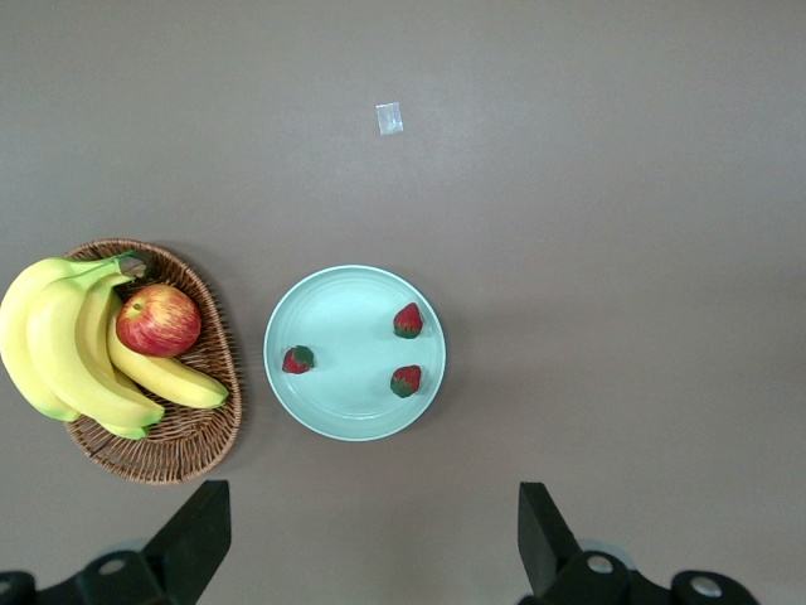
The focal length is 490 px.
Q: What's smaller in real life, the pale mint plate at 340,311 or the apple?
A: the apple
Q: Versus the pale mint plate at 340,311, is the apple further right or further left in the image?
A: left
Q: For a robot that picked up the basket at 192,440, which way would it carry it to reach the red strawberry at 407,322, left or right in the frame?
A: right
Q: I need the image direction: is the basket at 192,440 up or down from the red strawberry at 407,322 in this shot?
A: down
Q: In the wrist camera image, which vertical direction is the pale mint plate at 340,311 from the basket at 192,440? Reply with down or up.
A: up
